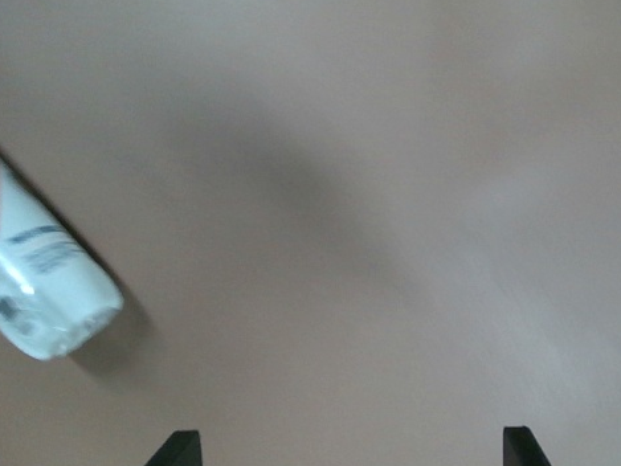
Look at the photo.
In the gripper's own coordinates, how far up or down is the can seen at (28, 289) from its approach axis in cm?
-> 1.3 cm up
Find the depth of the can seen at (28, 289).
1: 69.6 cm
2: 34.0 cm
-> 2: 34.0 cm
how far is the can seen at (28, 289) off the gripper centerline, left or right?
1: 22.8 cm to the left
2: 22.8 cm to the right
-> 1: 22.8 cm to the left
